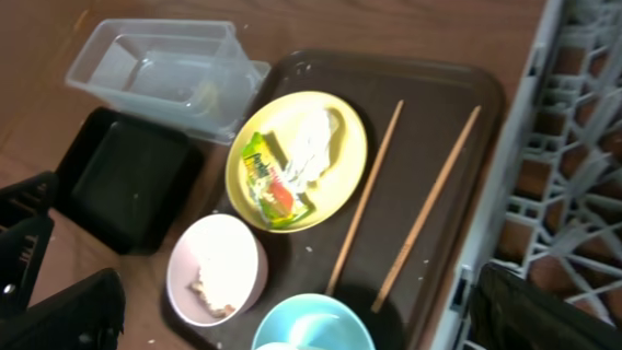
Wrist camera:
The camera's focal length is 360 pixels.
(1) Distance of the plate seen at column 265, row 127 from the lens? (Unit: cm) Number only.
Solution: 48.1
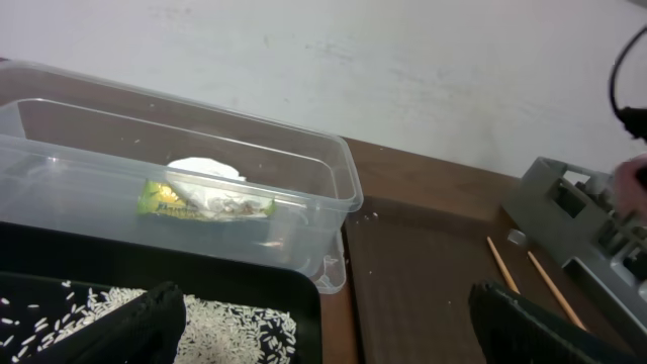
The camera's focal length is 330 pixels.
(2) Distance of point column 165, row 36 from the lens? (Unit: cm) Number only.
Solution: 50.4
